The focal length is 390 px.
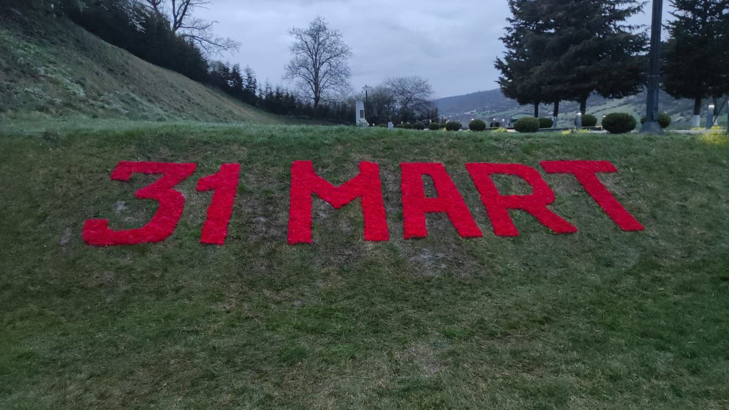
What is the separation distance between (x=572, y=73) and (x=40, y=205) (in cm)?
3151

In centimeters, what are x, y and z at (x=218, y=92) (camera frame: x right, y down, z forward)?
(-1481, -1140, 3978)

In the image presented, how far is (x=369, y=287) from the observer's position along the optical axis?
706 cm

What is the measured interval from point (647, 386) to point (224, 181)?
29.2 feet

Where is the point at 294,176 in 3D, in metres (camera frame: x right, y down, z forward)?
(-1.80, -0.72, 10.03)

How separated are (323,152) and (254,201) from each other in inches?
109

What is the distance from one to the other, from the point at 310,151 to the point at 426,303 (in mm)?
6075

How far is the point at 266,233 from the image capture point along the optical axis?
8391 millimetres

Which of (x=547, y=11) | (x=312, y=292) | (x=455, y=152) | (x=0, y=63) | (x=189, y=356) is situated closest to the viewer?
(x=189, y=356)

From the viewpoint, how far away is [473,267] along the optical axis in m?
7.67

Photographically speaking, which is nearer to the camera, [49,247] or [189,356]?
[189,356]

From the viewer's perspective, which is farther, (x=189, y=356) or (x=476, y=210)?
(x=476, y=210)

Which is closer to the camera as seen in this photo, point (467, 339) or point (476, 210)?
point (467, 339)

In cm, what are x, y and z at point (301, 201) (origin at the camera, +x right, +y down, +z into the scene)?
(-149, -9, 928)

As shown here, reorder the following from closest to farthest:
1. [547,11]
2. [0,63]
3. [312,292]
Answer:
[312,292] < [0,63] < [547,11]

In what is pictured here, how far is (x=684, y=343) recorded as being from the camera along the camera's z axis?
5.26 m

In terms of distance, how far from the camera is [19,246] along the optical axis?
7.68 meters

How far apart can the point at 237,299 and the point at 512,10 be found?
37461 millimetres

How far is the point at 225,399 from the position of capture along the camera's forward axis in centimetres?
442

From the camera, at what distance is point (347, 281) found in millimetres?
7250

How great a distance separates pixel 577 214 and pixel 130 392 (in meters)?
9.42

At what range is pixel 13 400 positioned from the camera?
4379mm

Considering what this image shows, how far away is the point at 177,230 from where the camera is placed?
27.2 ft
